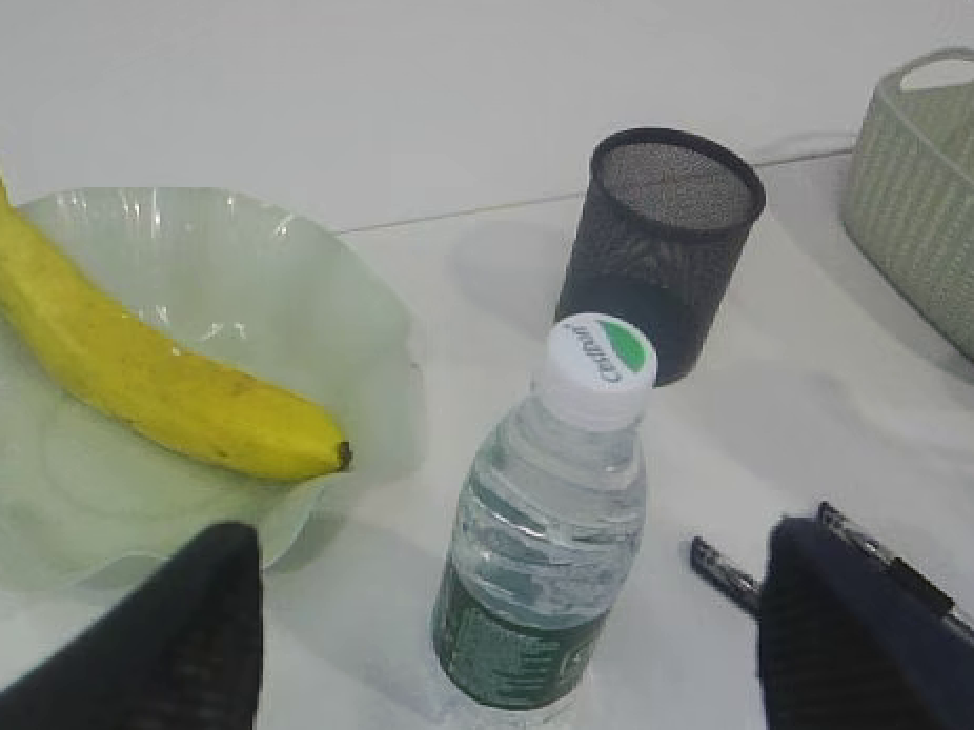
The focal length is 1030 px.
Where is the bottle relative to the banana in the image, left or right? right
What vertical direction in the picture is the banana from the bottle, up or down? up
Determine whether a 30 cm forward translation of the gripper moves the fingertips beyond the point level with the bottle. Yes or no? yes
